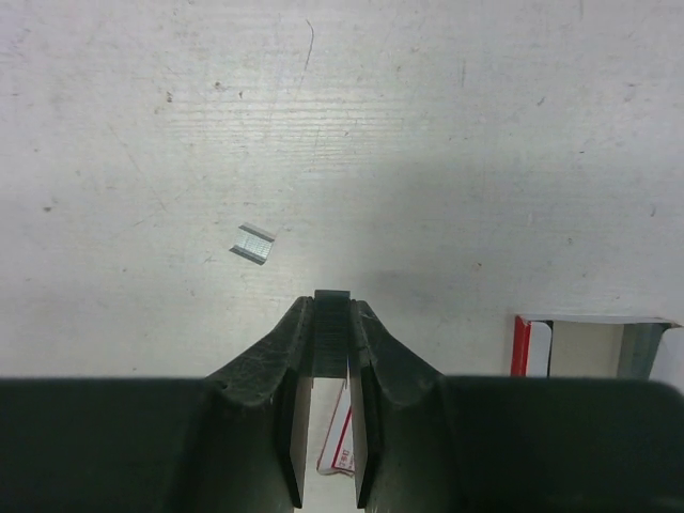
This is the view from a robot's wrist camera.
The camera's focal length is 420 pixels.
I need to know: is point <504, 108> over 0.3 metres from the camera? nope
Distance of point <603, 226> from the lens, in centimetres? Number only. 19.0
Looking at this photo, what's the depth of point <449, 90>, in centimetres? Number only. 18.3
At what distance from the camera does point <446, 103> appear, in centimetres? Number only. 18.5
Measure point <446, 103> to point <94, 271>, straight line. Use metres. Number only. 0.190
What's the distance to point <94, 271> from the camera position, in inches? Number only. 8.4
